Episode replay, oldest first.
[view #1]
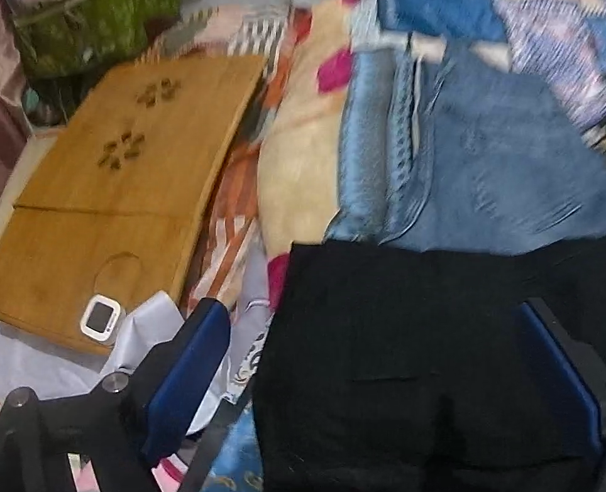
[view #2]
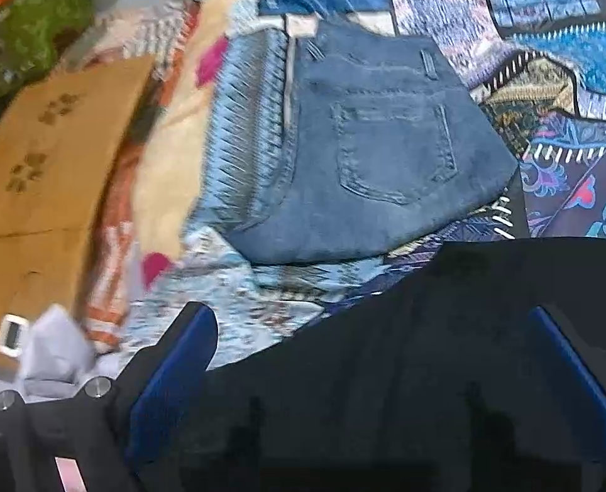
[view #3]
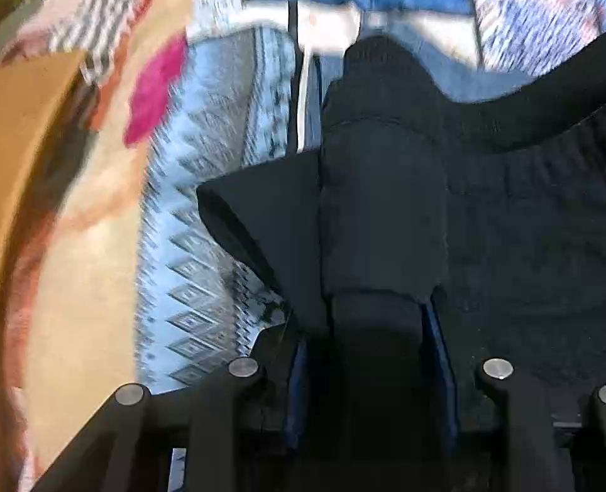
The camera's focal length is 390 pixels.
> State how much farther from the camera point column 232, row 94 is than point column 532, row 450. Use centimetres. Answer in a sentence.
It's 16.9 cm farther away.
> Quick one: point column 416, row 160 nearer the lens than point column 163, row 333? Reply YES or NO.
YES.
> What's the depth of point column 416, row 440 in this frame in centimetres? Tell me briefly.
8.1 cm.
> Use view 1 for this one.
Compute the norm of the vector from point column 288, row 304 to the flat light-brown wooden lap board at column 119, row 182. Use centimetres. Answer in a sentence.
I get 30.9 cm.
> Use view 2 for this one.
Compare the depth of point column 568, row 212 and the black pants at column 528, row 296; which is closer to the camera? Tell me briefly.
Going with the black pants at column 528, row 296.
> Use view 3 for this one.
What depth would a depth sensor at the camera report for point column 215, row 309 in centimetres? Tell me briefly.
19.3 cm from the camera.
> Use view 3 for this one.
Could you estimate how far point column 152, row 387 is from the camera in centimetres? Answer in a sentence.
It's 16.8 cm away.
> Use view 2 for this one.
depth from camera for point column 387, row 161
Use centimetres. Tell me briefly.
35.1 cm from the camera.
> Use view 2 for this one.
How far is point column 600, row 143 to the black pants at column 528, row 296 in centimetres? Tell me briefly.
Roughly 17.5 cm in a straight line.
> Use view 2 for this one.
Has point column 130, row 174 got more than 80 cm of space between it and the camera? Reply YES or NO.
NO.
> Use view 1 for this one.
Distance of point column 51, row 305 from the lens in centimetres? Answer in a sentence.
That's 35.2 cm.
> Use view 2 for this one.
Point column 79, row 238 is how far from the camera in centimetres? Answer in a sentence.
It's about 37.1 cm away.
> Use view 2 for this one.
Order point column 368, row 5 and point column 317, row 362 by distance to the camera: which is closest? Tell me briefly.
point column 317, row 362
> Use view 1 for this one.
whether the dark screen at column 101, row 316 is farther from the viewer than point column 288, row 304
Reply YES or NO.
YES.
